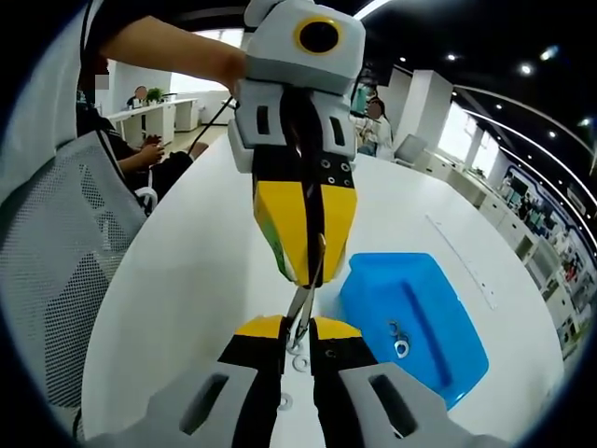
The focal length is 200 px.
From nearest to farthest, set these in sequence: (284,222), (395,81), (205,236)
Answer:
1. (284,222)
2. (205,236)
3. (395,81)

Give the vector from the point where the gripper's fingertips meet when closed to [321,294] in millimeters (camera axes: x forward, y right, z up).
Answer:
(74, 19, -8)

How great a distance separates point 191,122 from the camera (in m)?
3.202

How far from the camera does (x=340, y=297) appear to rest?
0.198 metres

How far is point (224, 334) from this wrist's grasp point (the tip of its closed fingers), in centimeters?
7.7

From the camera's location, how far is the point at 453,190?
0.812 meters

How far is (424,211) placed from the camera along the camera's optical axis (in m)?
0.445

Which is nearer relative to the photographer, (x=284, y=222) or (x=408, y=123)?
(x=284, y=222)

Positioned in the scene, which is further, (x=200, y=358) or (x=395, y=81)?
(x=395, y=81)

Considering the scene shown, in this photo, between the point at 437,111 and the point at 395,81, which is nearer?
the point at 437,111

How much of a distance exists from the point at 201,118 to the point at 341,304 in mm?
4822

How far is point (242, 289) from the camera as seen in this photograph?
18.4 cm

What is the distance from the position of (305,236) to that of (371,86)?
85.38 inches

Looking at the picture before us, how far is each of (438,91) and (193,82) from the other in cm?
528.7

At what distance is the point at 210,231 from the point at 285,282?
4.66 inches

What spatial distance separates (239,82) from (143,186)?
0.708 metres

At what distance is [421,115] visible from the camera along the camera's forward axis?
295.6 centimetres

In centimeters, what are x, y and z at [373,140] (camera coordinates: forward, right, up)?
(201.6, 85.4, 102.1)

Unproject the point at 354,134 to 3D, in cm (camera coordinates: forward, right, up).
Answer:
(11.4, 3.6, 6.1)

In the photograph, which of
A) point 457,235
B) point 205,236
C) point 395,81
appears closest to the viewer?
point 205,236

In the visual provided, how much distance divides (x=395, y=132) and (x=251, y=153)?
16.389 ft

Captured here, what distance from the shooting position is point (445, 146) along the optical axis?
3.473 m

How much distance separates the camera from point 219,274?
7.52 inches

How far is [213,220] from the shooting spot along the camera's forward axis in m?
0.254

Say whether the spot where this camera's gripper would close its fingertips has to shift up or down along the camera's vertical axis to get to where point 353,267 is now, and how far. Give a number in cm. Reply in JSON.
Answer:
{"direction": "up", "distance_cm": 2.6}

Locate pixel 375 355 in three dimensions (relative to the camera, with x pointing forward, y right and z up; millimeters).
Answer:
(124, 60, -100)

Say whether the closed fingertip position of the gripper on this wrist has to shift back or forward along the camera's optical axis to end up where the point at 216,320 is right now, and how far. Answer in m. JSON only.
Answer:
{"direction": "forward", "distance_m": 0.026}
